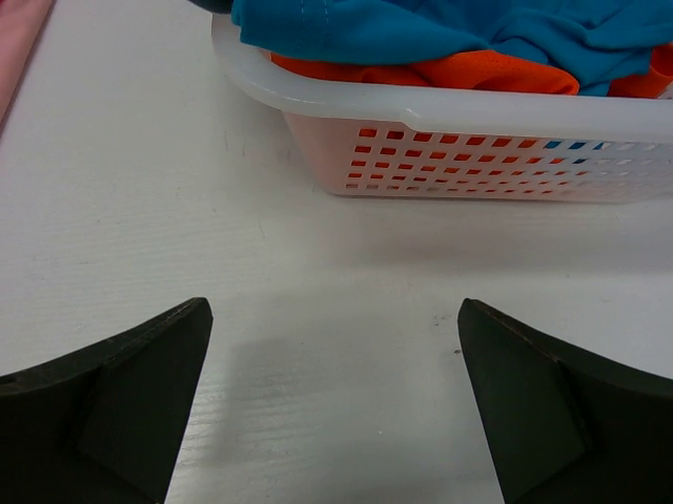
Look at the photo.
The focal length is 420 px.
Which vertical rule-of-thirds line is the pink cloth located at (22, 16) nearer to: left or right?
=> left
To tow the pink cloth located at (22, 16) toward the nearer side edge of the picture, do you pull it right?
=> no
